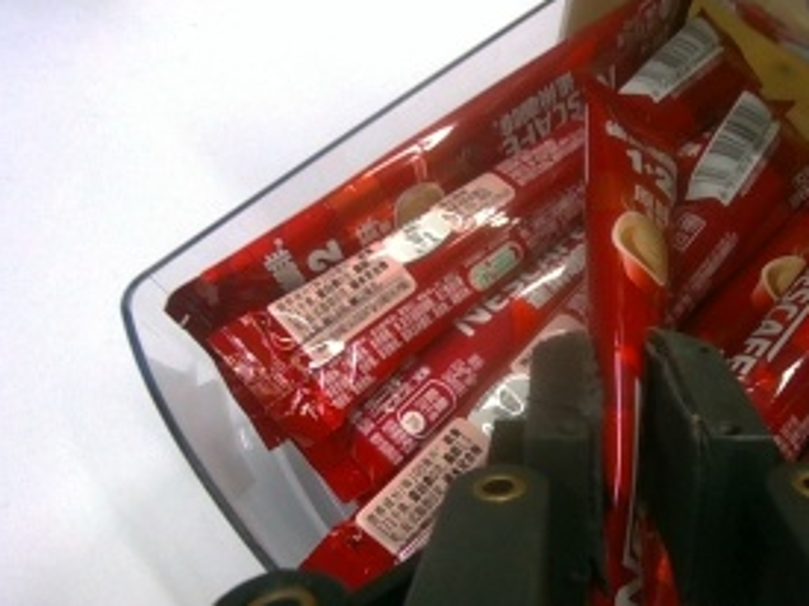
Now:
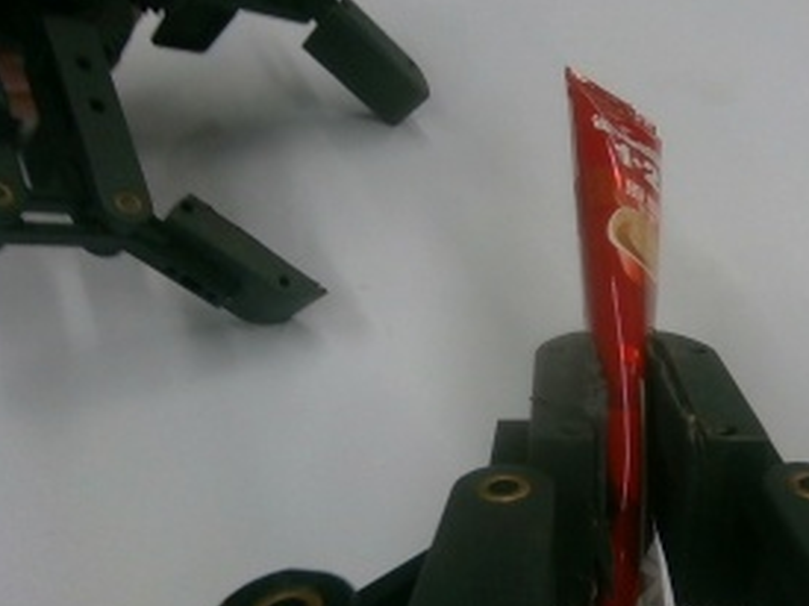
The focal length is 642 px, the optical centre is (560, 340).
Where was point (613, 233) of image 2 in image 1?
moved
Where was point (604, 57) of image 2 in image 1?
out of view
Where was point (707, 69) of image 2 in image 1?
out of view
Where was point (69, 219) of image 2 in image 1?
moved
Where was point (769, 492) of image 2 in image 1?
on the gripper
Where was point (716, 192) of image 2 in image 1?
out of view
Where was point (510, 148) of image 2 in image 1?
out of view
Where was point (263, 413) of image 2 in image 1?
out of view
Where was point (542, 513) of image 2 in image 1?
on the gripper
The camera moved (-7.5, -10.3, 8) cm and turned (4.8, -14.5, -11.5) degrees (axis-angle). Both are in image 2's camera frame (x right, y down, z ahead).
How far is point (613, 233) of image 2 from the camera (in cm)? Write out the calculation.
Match in image 1: it moved, so can't triangulate
Depth by eye ≈ 10.5 cm
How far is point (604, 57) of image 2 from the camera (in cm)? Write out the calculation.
Match in image 1: out of view, so can't triangulate
Depth by eye ≈ 27.1 cm
